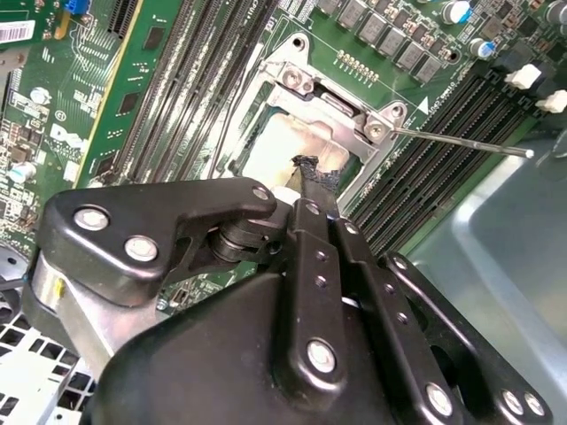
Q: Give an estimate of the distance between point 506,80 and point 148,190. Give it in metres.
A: 0.15m
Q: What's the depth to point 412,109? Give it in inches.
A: 7in
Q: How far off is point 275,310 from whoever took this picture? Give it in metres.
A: 0.08m
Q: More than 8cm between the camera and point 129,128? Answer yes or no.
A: Yes
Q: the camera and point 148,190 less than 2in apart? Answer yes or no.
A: No
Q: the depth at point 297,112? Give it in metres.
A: 0.16m
